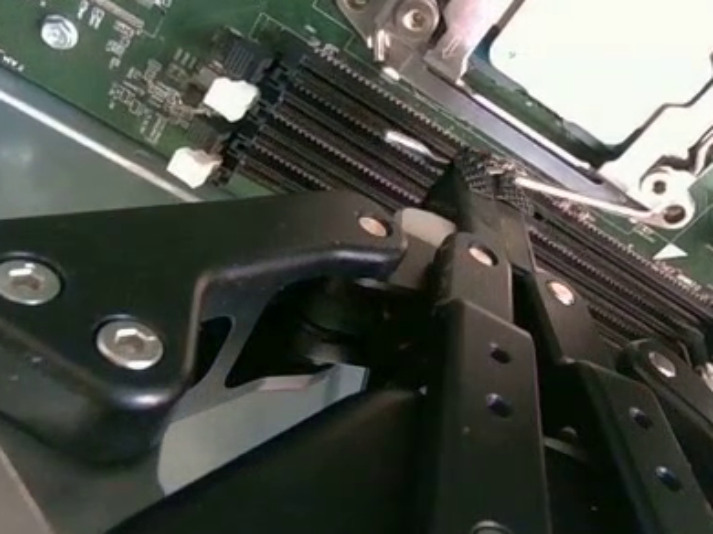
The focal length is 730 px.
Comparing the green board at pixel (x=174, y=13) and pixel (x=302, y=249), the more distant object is the green board at pixel (x=174, y=13).
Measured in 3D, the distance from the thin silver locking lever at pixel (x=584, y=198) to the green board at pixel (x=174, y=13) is one hundred five millimetres.
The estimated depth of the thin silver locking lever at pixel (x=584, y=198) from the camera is one hundred seventy-seven millimetres.
